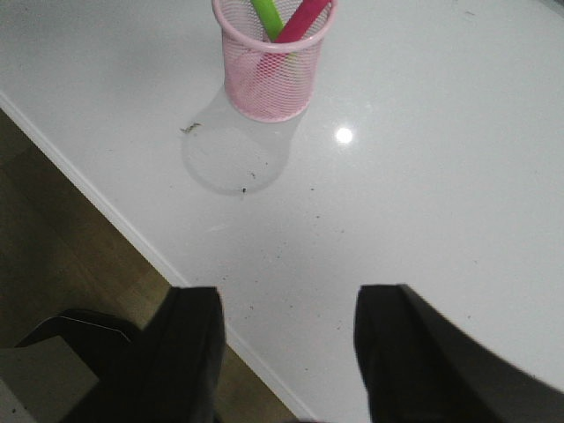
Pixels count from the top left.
camera-to-point at 21,304 distance: 1.063 metres
the point at 136,26 z-depth: 0.414 metres
the point at 125,168-the point at 82,248 closer to camera: the point at 125,168
the point at 551,396 distance from viewpoint: 0.070 metres
camera range to the point at 212,78: 0.398 metres
